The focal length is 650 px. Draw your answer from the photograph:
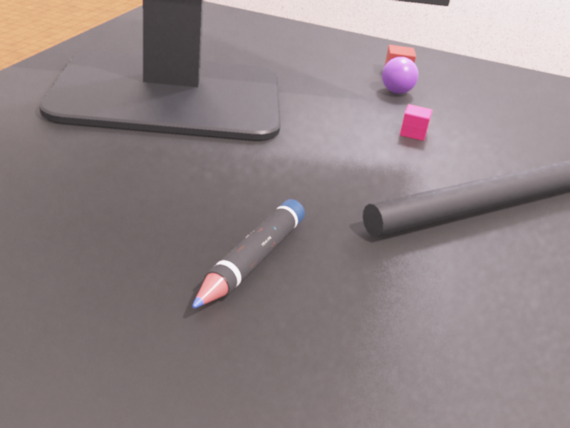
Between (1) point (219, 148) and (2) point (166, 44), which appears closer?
(1) point (219, 148)

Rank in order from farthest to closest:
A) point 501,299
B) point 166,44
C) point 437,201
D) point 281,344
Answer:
point 166,44
point 437,201
point 501,299
point 281,344

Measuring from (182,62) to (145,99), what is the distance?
57 millimetres

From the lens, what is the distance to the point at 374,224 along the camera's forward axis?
18.66 inches

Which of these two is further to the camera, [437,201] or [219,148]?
[219,148]

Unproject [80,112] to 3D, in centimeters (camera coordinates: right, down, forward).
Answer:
(-18.2, -9.0, 57.6)

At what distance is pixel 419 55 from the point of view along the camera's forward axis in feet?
2.806

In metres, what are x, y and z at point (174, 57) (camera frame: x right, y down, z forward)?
(-0.108, -0.154, 0.636)

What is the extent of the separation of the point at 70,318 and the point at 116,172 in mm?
170

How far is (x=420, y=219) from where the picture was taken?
1.582ft

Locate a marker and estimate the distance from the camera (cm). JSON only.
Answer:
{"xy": [249, 252], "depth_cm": 41.7}

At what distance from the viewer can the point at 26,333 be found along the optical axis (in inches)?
14.16

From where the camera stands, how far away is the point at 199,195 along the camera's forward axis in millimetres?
501

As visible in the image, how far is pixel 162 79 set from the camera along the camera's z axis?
0.648 metres

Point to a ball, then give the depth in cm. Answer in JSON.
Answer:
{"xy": [400, 75], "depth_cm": 70.3}

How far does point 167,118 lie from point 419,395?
1.141 feet

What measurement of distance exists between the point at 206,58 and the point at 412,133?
26.9cm

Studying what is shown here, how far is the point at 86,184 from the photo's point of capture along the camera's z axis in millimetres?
496

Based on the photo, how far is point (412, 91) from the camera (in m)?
0.741
